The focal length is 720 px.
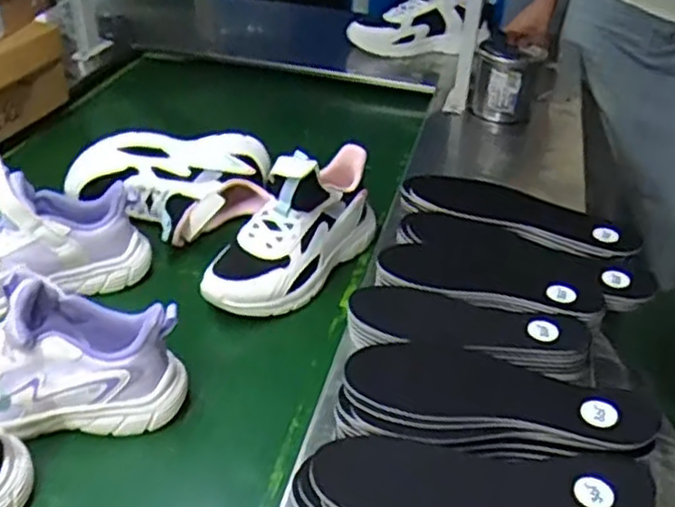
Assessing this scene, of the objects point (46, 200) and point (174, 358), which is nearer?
point (174, 358)

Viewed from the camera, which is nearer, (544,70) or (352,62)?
(544,70)

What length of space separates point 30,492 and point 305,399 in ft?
0.795

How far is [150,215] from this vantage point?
87.1 cm

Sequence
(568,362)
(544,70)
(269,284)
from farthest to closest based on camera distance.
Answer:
1. (544,70)
2. (269,284)
3. (568,362)

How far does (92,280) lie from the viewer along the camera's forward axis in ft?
2.505

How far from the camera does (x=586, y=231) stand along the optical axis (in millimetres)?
835

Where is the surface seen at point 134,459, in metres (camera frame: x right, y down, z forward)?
(-0.170, 0.173, 0.606)

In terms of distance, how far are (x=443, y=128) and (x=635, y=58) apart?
25.52 inches

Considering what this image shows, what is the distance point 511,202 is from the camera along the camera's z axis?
870mm

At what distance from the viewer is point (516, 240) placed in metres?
0.832

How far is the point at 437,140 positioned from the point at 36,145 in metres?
0.656

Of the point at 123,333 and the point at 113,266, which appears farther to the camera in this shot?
the point at 113,266

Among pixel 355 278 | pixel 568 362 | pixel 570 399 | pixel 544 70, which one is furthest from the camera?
pixel 544 70

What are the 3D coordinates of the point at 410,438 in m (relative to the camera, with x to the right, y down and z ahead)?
(0.056, 0.142, 0.556)

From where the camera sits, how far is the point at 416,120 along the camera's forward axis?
1.288 meters

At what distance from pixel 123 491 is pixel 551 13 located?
51.62 inches

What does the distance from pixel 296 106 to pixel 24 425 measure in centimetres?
90.6

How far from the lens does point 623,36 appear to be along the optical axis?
1536 mm

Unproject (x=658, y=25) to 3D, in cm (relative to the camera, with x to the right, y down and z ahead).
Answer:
(66.2, -47.0, 149.2)

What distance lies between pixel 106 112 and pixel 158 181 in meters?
0.433

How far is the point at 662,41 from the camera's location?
1.513 m

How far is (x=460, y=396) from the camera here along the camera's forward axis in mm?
576
